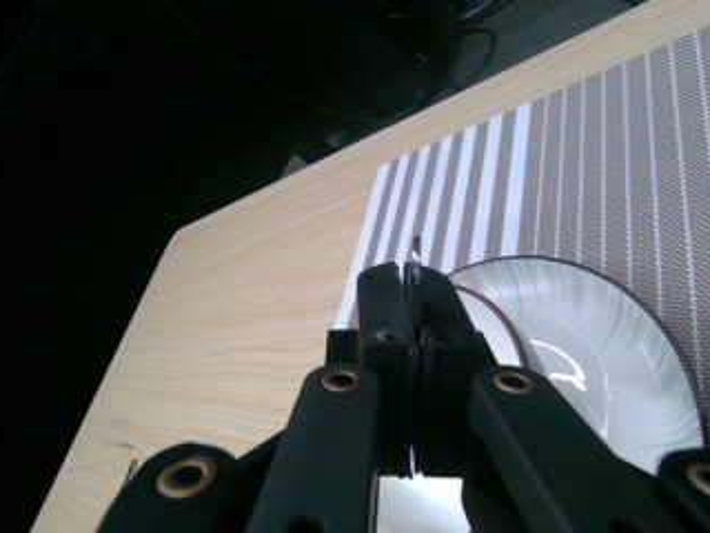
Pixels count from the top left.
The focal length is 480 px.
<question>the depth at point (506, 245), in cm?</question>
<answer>About 30.4 centimetres</answer>
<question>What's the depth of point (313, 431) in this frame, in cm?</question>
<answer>About 6.0 centimetres</answer>
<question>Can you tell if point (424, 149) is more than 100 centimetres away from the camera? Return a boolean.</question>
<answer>False</answer>
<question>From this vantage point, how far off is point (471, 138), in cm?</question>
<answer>About 38.2 centimetres</answer>
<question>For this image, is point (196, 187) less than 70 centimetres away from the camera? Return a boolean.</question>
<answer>False</answer>
